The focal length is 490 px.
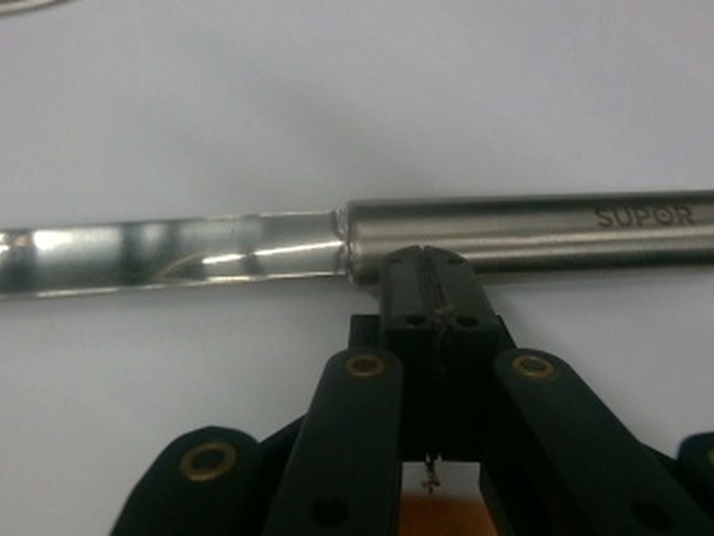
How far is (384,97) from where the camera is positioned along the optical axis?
14.3 cm

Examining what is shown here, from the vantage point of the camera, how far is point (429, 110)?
0.14 m

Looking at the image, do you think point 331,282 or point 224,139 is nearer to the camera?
point 331,282

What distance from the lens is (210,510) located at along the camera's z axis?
5.3 centimetres

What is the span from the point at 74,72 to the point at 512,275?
136 millimetres

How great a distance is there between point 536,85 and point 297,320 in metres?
0.10

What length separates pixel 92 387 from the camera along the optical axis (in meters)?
0.12

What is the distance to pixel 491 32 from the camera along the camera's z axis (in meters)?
0.15

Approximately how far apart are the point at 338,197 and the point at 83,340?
7.2cm

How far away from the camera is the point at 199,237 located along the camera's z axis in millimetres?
123

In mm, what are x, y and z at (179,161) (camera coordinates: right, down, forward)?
(-49, -29, 135)

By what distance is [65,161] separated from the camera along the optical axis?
0.13 meters

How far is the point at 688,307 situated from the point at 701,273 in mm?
11

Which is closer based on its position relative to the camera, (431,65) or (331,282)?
(331,282)

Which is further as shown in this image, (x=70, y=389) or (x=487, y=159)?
(x=487, y=159)

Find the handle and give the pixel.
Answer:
[570, 228]

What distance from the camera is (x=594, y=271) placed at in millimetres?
124

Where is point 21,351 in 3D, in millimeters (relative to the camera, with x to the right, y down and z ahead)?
(-80, 20, 117)
